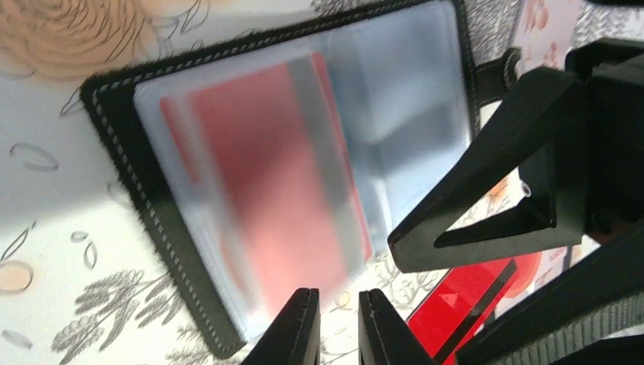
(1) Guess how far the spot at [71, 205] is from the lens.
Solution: Looks like 109 millimeters.
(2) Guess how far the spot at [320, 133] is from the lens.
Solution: Looks like 133 millimeters.
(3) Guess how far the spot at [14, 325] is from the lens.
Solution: Looks like 108 millimeters.
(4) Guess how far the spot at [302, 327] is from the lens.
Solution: Looks like 70 millimeters.
